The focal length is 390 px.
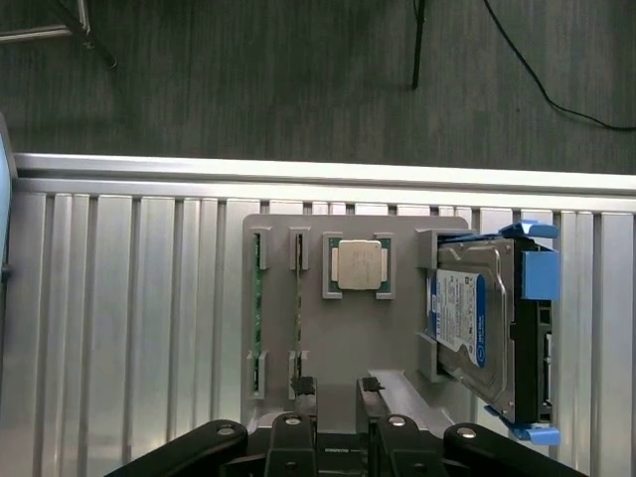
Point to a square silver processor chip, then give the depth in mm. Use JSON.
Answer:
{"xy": [358, 262], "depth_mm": 344}

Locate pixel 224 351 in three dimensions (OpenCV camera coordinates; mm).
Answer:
(-85, 99, 357)

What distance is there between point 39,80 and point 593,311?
1.49 meters

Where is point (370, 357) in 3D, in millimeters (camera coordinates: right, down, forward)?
(48, 104, 355)

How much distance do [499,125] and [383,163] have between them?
0.40m

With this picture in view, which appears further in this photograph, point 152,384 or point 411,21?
point 411,21

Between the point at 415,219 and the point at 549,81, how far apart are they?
122.1cm

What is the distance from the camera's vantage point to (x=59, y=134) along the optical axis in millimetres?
1177

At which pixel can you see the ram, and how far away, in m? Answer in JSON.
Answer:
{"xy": [299, 318], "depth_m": 0.349}

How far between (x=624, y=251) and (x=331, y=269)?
28.7cm

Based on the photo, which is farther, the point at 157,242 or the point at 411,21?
the point at 411,21

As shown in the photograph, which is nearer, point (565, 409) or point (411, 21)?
point (565, 409)

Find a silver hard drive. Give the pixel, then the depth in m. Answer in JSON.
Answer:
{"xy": [472, 322], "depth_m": 0.259}

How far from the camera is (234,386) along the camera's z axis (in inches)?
14.00

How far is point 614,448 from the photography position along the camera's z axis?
0.37 m

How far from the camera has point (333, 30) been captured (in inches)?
48.28

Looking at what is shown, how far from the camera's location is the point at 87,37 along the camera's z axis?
1.05 metres

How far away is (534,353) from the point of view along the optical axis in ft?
0.69

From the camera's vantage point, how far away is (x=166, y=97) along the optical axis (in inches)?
47.01

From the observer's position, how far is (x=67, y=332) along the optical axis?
0.35 m

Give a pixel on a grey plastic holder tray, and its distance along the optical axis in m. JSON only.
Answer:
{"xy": [397, 329], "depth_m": 0.357}
